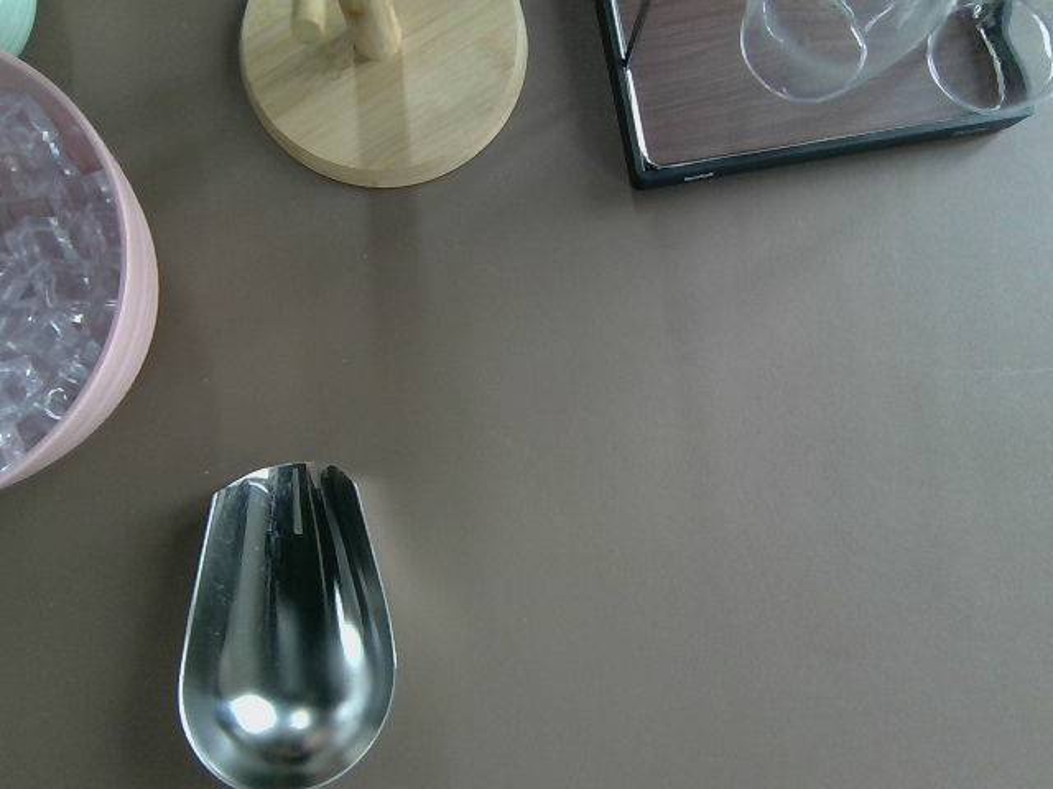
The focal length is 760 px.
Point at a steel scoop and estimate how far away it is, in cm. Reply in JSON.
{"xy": [287, 674], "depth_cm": 35.4}
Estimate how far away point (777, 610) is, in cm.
39.0
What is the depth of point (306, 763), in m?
0.34
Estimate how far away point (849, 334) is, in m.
0.41
